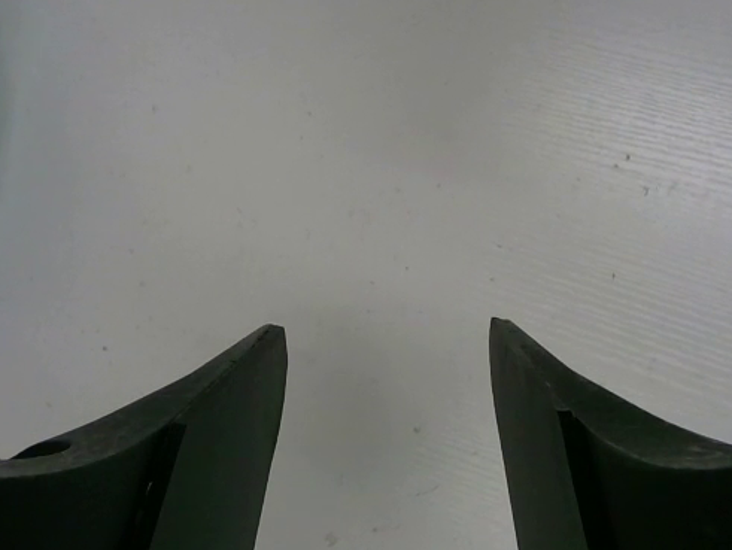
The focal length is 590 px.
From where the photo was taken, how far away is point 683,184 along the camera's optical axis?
0.27m

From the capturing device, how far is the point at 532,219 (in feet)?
0.96

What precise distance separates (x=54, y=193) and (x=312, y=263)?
17.2 centimetres

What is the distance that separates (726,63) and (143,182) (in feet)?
1.04

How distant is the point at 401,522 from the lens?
324mm

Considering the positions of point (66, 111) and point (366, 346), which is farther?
point (66, 111)

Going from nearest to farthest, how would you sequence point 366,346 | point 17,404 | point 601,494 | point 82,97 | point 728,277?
point 601,494
point 728,277
point 366,346
point 82,97
point 17,404

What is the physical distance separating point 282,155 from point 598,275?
0.588ft

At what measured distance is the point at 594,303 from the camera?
0.29 metres

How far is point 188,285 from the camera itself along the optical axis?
350mm

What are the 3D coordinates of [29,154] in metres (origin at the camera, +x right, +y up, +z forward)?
(-0.207, 0.075, 0.374)

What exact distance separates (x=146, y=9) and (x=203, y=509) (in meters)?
0.33

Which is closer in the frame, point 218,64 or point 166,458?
point 166,458

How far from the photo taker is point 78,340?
374 mm

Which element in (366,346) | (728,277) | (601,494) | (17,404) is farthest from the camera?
(17,404)

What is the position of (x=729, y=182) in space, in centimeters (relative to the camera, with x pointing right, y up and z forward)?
(17.3, 4.4, 26.5)

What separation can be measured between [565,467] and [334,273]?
0.25 metres

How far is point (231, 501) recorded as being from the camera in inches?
4.16

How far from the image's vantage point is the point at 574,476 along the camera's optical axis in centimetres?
7.4

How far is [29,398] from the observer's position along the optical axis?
0.39 m

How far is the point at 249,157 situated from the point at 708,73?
9.41 inches

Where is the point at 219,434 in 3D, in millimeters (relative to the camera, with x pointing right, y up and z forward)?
(-24, -26, 99)

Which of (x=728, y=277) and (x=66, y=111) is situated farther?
(x=66, y=111)
